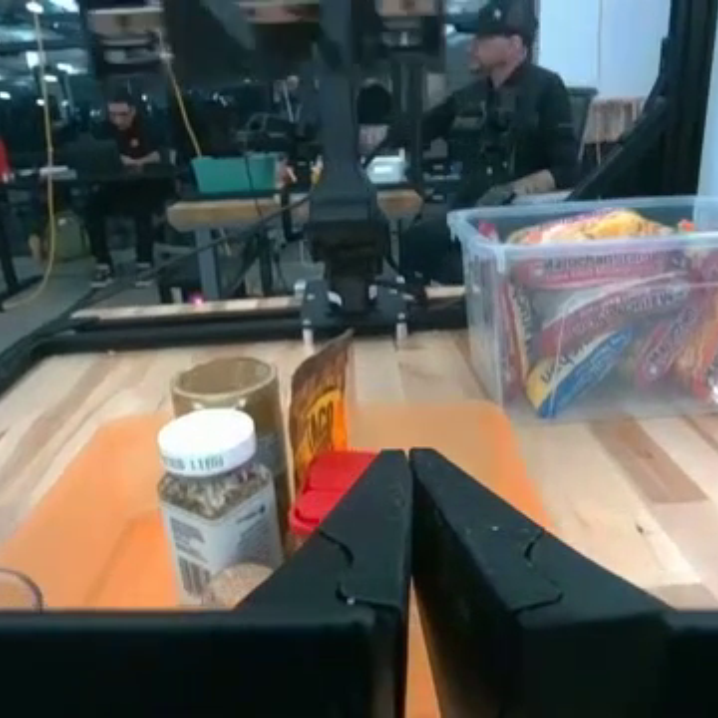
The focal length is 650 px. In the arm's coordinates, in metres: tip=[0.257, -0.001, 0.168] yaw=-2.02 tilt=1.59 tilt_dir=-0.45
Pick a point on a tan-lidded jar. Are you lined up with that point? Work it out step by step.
Tan-lidded jar: at (228, 401)
Where the gripper would land, going straight down: below the picture
Offset right in the picture ≈ -0.080 m
Offset up in the picture ≈ 0.209 m
Picture right, in the arm's axes = (cos(yaw), sin(yaw)) = (cos(-2.02), sin(-2.02)) = (-0.434, -0.901)
Picture up, in the arm's axes = (-sin(yaw), cos(yaw)) = (0.901, -0.434)
Move = offset right × picture right + offset up × picture up = -0.080 × (-0.434, -0.901) + 0.209 × (0.901, -0.434) = (0.223, -0.019) m
Goal = tip + move = (0.257, -0.001) + (0.223, -0.019) = (0.480, -0.020) m
Length of the move = √(0.223² + (-0.019)²) = 0.224 m
Lined up (within 0.02 m)? 0.224 ≥ 0.02, so no
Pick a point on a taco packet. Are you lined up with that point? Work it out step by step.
Taco packet: at (322, 407)
Where the gripper would land, going straight down: below the picture
Offset right in the picture ≈ -0.035 m
Offset up in the picture ≈ 0.236 m
Picture right, in the arm's axes = (cos(yaw), sin(yaw)) = (cos(-2.02), sin(-2.02)) = (-0.434, -0.901)
Picture up, in the arm's axes = (-sin(yaw), cos(yaw)) = (0.901, -0.434)
Move = offset right × picture right + offset up × picture up = -0.035 × (-0.434, -0.901) + 0.236 × (0.901, -0.434) = (0.228, -0.071) m
Goal = tip + move = (0.257, -0.001) + (0.228, -0.071) = (0.485, -0.072) m
Length of the move = √(0.228² + (-0.071)²) = 0.239 m
Lined up (within 0.02 m)? 0.239 ≥ 0.02, so no
